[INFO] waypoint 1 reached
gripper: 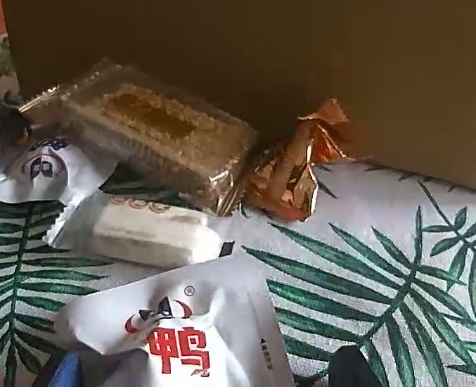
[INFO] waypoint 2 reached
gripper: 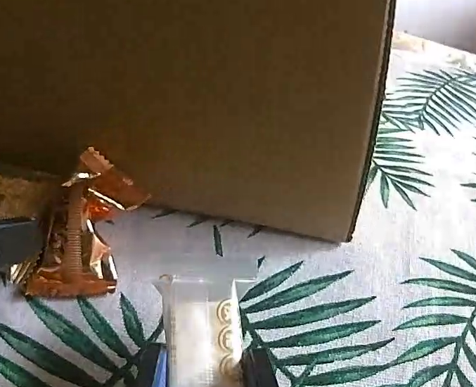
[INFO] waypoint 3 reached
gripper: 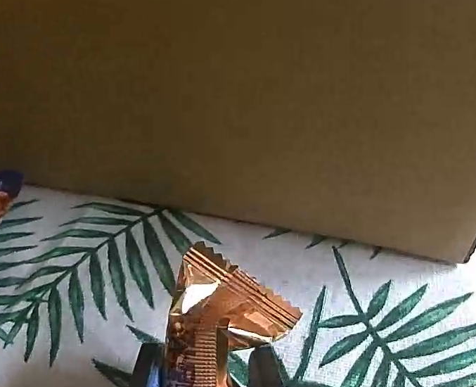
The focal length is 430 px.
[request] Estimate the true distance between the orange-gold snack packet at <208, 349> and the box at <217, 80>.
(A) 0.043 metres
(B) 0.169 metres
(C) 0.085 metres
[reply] (C)
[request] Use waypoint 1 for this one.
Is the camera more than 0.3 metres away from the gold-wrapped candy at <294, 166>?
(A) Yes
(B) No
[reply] (B)
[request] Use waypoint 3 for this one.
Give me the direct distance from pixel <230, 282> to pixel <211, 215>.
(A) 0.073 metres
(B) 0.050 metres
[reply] (A)
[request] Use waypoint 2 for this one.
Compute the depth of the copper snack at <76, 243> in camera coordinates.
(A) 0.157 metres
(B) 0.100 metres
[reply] (A)
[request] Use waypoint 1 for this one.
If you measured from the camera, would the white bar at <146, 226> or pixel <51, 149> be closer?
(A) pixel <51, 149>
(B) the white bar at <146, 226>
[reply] (B)
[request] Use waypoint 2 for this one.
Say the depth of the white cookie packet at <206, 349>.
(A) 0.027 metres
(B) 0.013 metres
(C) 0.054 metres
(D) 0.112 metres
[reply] (D)
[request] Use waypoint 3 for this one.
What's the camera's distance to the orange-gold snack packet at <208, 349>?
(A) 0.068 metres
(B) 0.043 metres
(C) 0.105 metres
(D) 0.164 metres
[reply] (C)
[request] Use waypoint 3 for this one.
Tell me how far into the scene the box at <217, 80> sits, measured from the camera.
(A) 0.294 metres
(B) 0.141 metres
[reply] (B)
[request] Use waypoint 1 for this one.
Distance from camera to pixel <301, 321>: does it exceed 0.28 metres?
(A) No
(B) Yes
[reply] (A)
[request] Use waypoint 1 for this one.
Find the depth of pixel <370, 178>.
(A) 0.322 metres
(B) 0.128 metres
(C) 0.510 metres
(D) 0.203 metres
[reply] (D)
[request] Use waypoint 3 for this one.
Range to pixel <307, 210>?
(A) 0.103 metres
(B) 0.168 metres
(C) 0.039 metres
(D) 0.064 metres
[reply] (B)
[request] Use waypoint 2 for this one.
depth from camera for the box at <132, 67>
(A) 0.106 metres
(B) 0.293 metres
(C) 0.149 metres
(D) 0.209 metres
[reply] (C)
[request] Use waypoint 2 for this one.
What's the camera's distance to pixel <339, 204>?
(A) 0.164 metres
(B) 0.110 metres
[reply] (A)
